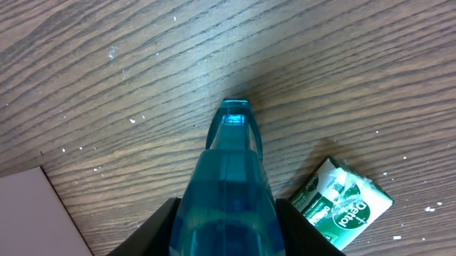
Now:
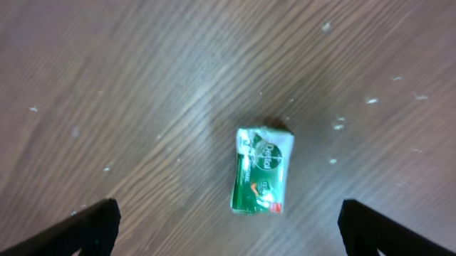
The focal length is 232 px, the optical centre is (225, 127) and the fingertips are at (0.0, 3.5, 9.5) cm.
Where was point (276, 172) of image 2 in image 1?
[347, 232]
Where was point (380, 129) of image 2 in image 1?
out of view
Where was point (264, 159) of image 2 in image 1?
[346, 215]
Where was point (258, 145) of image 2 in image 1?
[350, 198]
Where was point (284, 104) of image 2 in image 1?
[394, 157]
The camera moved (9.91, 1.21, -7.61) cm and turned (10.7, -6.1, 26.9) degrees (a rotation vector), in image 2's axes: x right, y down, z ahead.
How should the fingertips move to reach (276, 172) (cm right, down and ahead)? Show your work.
Same point in image 1: (347, 232)
Lens distortion: small
Corrected for the turn = (347, 232) rotated by (-10.7, 6.1, -26.9) degrees = (445, 211)
Parallax in x = 445 − 276 = 169 px
Pixels from centre = 445 − 225 = 220 px
Depth = (focal length × move right − pixels from centre × move ahead) / parallax = (232 × 9.91 − 220 × (-7.61)) / 169 = (2299.12 − (-1674.2)) / 169 = 3973.32 / 169 = 23.5 cm
Right of the camera = (x − centre x) × depth / focal length = (276 − 225) × 23.5 / 232 = 5.2 cm
Down from the camera = (y − centre y) × depth / focal length = (172 − 127) × 23.5 / 232 = 4.6 cm
From the fingertips = (right, down, depth) − fingertips = (5.2, 4.6, 23.5) − (0.0, 3.5, 9.5) = (5.2, 1.1, 14.0) cm
If I closed now, would that point be between the fingertips? no
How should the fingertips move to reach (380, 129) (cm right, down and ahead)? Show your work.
Same point in image 1: out of view, so can't triangulate
Estimated depth ≈ 24.6 cm
Right of the camera ≈ 16.6 cm
Down from the camera ≈ 0.3 cm
From the fingertips = (right, down, depth) − fingertips = (16.6, 0.3, 24.6) − (0.0, 3.5, 9.5) = (16.6, -3.2, 15.1) cm
If I closed now, would that point be between the fingertips? no
